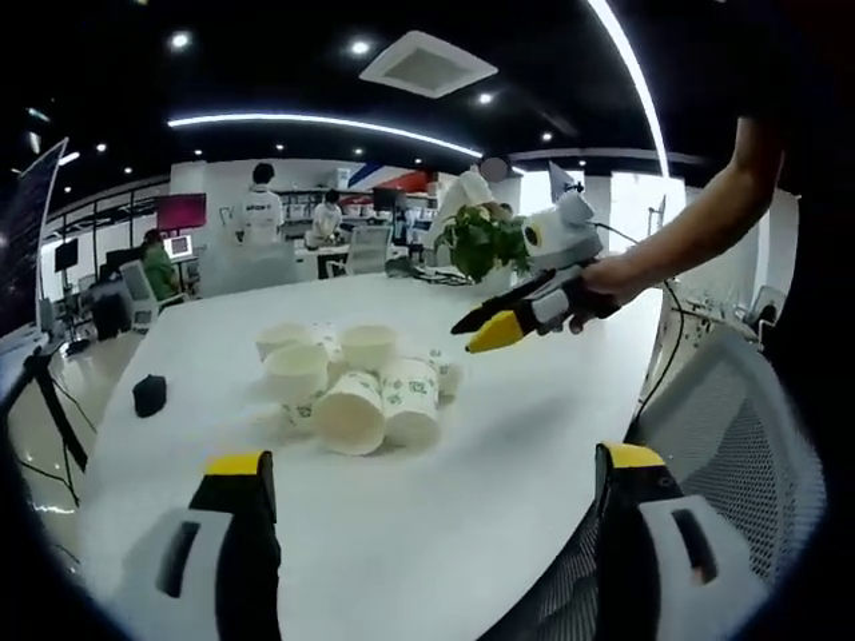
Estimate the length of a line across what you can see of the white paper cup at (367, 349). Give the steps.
Real size ≈ 6.0 cm
Opposite edges: (344, 349), (394, 349)
Size in the image = 394 - 344 = 50 px
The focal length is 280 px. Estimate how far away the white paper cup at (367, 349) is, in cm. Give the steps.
Depth = focal length · real size / size in the image = 280 · 6.0 / 50 = 33.6 cm
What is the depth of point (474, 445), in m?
0.282
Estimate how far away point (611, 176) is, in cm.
439.5
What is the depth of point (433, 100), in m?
3.072
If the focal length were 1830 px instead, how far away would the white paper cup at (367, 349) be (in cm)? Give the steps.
Depth = focal length · real size / size in the image = 1830 · 6.0 / 50 = 219.6 cm
